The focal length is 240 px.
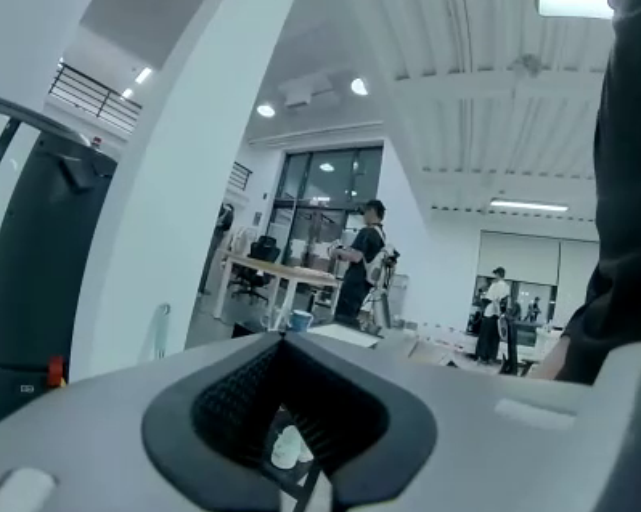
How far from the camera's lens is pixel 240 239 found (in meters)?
6.832

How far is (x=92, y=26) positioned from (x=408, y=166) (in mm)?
7236

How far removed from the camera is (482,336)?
13.484 ft

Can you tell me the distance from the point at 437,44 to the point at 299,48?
385.8 centimetres

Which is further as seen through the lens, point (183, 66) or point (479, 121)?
point (479, 121)

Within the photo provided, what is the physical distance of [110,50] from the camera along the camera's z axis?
309.6cm

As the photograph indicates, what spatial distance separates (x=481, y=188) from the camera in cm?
336.8

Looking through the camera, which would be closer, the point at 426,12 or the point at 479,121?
the point at 426,12

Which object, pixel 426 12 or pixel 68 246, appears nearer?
pixel 68 246

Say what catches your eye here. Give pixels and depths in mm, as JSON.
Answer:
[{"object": "handle", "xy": [159, 333], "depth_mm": 435}]

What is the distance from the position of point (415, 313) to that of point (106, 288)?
212.39 inches

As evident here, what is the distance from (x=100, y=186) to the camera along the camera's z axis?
56.6cm

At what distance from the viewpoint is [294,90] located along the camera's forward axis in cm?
508.1

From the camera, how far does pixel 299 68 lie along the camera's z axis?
174.28 inches

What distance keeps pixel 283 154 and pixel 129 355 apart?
734.0 cm

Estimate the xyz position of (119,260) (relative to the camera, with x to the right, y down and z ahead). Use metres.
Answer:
(-0.350, 0.021, 0.342)

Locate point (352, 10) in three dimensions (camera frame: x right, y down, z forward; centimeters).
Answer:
(25.8, -142.2, 100.7)

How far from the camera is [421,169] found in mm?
3411
